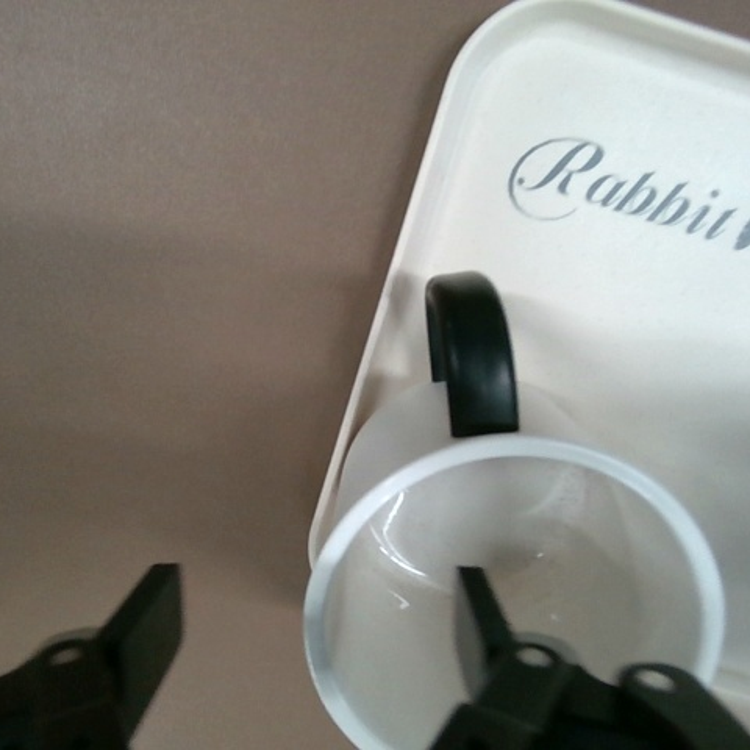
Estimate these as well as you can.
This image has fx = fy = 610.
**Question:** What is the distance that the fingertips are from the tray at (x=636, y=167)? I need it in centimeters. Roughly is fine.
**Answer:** 17 cm

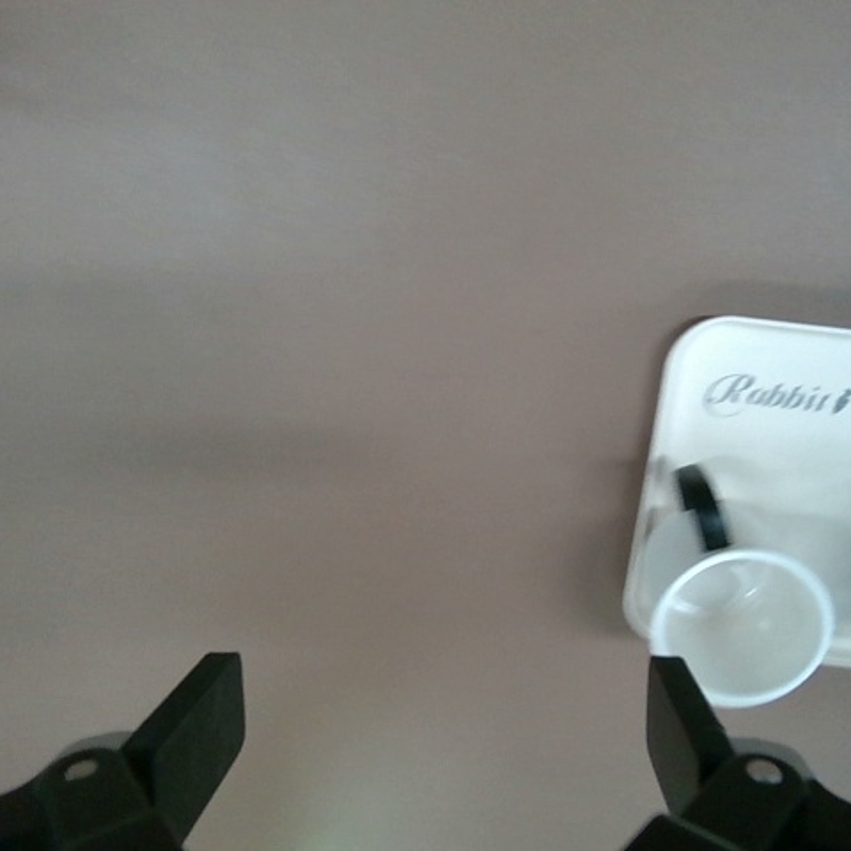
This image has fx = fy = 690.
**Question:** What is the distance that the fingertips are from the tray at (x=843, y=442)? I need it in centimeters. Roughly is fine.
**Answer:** 35 cm

